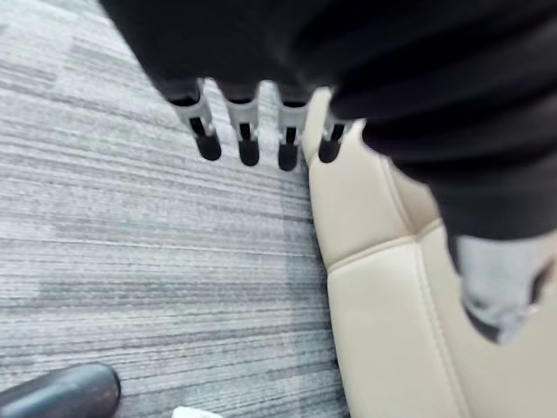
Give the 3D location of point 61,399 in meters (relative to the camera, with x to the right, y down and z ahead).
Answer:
(-0.181, 0.147, 0.210)

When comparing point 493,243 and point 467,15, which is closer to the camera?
point 467,15

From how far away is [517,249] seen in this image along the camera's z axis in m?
0.067

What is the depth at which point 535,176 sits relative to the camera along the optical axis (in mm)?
54

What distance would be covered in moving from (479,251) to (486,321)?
74mm

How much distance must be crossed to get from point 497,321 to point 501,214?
0.088 meters

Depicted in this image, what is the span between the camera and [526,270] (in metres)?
0.070

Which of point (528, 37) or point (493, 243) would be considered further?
point (493, 243)

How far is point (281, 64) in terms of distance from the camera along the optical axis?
0.063 m

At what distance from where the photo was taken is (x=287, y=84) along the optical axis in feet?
0.240

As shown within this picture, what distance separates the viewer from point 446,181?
66 mm

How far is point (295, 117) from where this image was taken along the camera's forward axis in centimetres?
13.2

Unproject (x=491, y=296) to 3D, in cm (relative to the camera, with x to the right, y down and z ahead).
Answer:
(7.1, 2.7, 9.2)

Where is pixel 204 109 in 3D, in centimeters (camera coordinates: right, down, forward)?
(-3.5, -4.7, 11.5)

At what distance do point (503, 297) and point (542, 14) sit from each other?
3.04 inches

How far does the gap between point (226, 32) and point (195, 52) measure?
0.037 feet

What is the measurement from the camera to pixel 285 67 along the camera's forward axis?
6.3 centimetres

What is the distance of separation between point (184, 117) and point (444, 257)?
8.85 inches

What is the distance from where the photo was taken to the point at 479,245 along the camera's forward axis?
2.91 inches
